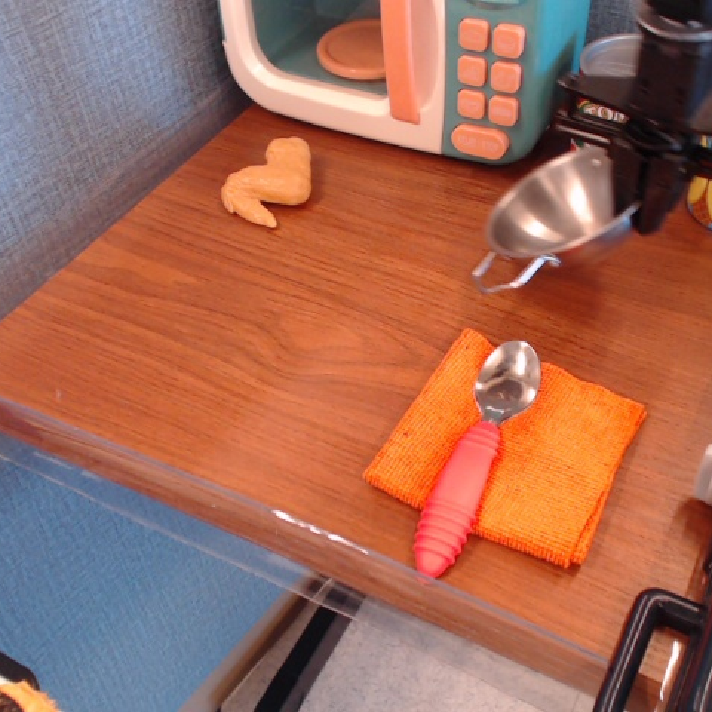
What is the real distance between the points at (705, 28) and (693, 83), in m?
0.025
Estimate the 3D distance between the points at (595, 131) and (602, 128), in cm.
0.4
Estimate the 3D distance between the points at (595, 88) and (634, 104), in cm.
2.5
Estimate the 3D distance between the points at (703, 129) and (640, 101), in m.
0.032
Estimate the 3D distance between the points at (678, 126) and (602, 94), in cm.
4.1
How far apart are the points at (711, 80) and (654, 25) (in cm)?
5.5
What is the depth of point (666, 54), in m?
0.392
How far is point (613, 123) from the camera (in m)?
0.444
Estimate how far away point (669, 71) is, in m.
0.397
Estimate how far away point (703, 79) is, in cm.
40.5
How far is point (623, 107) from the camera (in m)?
0.421
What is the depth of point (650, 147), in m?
0.433
